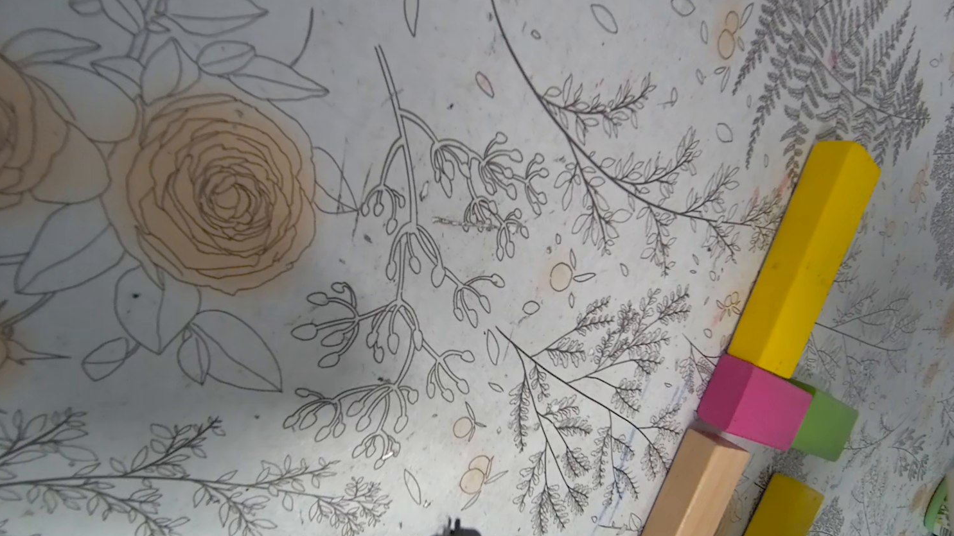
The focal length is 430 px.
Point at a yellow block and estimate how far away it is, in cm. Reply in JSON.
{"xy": [839, 178], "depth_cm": 17.6}
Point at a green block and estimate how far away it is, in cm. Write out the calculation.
Location: (831, 418)
Edge pixels: (803, 451), (826, 392)
Size in pixels = sqrt((826 - 803)^2 + (451 - 392)^2) = 63 px
Real size: about 3.2 cm
Depth = focal length * real size / size in pixels = 430 * 3.2 / 63 = 21.8 cm
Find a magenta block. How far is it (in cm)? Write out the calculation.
Location: (754, 405)
Edge pixels: (739, 436), (769, 372)
Size in pixels = sqrt((769 - 739)^2 + (436 - 372)^2) = 71 px
Real size: about 3.0 cm
Depth = focal length * real size / size in pixels = 430 * 3.0 / 71 = 18.2 cm
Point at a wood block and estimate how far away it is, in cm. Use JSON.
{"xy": [706, 466], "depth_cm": 19.3}
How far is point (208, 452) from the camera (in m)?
0.105
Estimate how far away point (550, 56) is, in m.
0.120
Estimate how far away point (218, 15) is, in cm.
8.5
